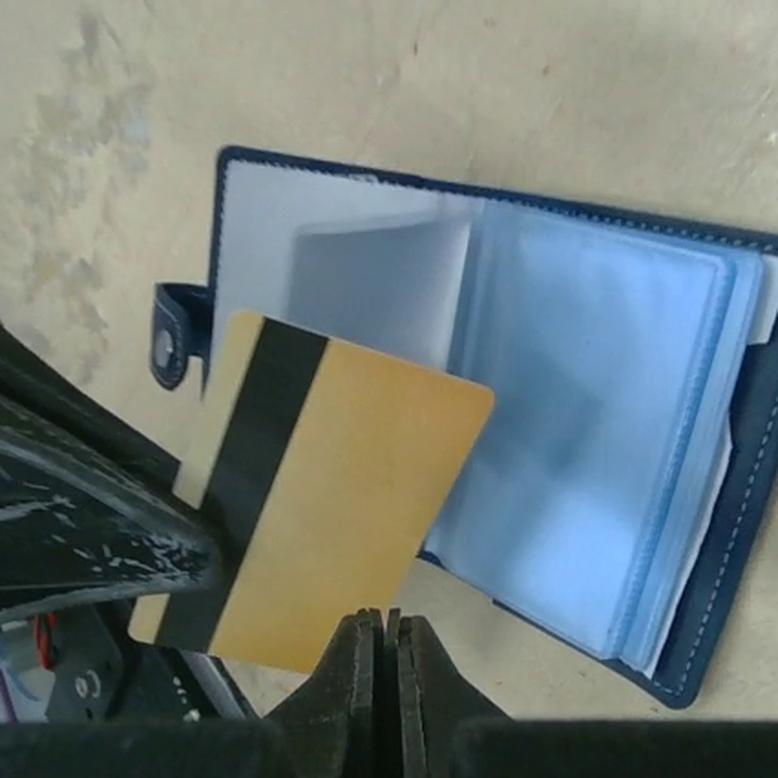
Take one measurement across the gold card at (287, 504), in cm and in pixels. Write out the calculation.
True size: about 5.3 cm
Edges: (180, 469), (418, 548)
Size in pixels = sqrt((418 - 180)^2 + (548 - 469)^2) = 251 px
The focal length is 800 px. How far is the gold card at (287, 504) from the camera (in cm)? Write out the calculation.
Depth = focal length * true size / size in pixels = 800 * 5.3 / 251 = 16.9 cm
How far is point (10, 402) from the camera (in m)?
0.14
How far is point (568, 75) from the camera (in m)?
0.18
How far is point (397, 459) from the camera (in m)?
0.16
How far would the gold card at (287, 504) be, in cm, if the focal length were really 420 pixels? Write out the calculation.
Depth = focal length * true size / size in pixels = 420 * 5.3 / 251 = 8.9 cm
